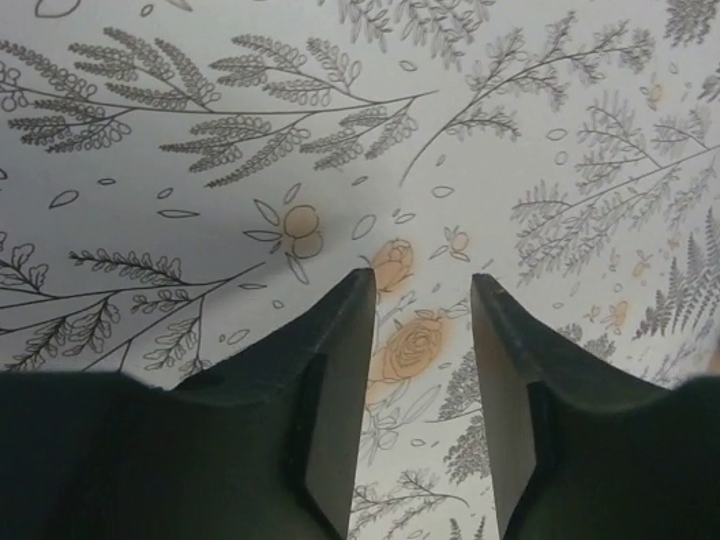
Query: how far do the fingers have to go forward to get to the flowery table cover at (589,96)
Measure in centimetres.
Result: It's 8.8cm.
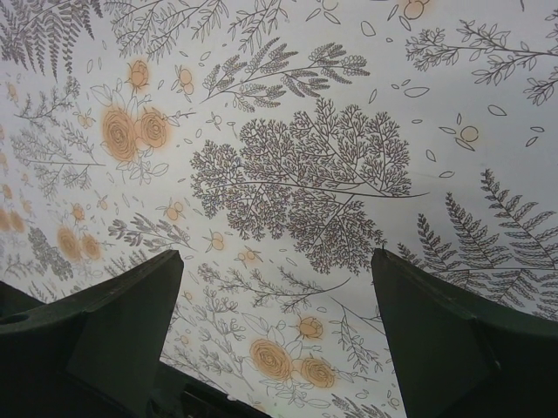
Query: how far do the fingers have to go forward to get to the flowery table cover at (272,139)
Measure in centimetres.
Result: It's 8.9cm.
